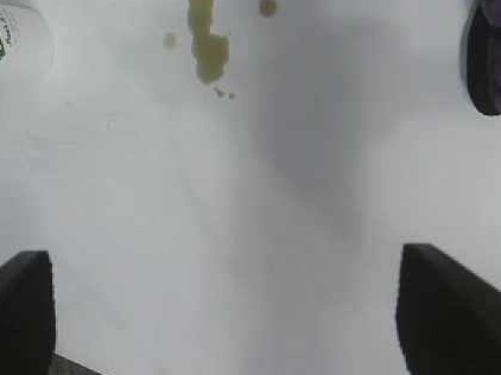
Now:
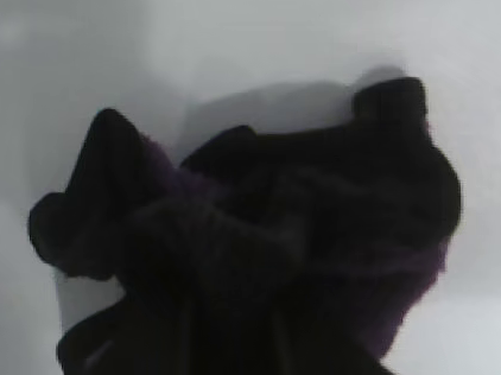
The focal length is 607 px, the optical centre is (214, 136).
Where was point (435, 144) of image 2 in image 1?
out of view
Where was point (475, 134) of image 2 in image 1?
out of view
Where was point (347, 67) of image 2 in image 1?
out of view
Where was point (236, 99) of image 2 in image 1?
out of view
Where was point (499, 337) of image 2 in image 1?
out of view
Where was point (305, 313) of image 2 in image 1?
on the gripper
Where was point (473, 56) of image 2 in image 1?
out of view
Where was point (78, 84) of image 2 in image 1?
out of view
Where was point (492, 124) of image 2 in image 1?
out of view
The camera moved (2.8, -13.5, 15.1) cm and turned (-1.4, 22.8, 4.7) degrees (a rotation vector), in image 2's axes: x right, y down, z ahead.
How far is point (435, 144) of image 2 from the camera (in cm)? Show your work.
In image 1: out of view, so can't triangulate
Estimated depth ≈ 14.1 cm
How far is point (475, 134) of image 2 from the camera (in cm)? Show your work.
In image 1: out of view, so can't triangulate
Estimated depth ≈ 13.8 cm
